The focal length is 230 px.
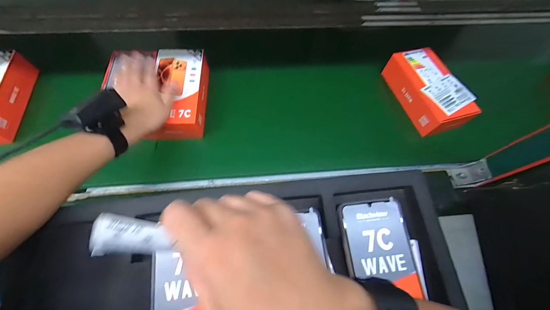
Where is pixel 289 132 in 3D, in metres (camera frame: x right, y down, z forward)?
(0.049, -0.074, 0.776)

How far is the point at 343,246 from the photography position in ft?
0.90

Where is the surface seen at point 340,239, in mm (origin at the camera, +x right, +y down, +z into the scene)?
(78, 101, 276)

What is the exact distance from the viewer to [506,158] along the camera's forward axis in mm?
397

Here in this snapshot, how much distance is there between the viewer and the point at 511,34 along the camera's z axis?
1.16 metres

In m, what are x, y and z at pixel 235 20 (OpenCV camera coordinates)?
(-0.104, -0.360, 0.616)

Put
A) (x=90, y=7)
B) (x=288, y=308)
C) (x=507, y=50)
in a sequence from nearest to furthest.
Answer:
(x=288, y=308), (x=90, y=7), (x=507, y=50)

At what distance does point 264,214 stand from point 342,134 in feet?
1.92

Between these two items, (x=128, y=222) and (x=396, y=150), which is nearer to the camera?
(x=128, y=222)

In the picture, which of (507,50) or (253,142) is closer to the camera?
(253,142)

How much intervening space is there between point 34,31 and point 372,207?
0.82 m

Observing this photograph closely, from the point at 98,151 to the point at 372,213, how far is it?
0.35 meters

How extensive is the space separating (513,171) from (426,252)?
0.838 feet

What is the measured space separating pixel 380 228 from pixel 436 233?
0.206ft

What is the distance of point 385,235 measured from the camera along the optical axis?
10.84 inches

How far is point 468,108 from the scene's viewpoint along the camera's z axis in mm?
454

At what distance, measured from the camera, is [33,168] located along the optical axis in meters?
0.23

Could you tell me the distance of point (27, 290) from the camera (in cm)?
24.4

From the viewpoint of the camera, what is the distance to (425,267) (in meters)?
0.27

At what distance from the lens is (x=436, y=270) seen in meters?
0.26

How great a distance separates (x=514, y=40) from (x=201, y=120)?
1559mm

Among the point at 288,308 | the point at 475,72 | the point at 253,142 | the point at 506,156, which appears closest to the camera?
the point at 288,308

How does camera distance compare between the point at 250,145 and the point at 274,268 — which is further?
the point at 250,145
